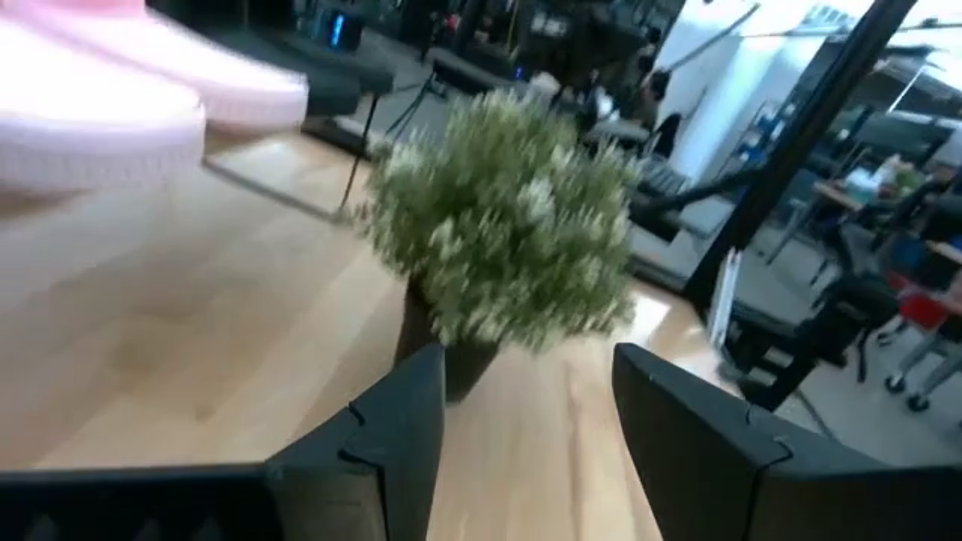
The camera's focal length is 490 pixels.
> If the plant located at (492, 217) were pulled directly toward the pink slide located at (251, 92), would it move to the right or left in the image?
left
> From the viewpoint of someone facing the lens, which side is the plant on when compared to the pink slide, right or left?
left
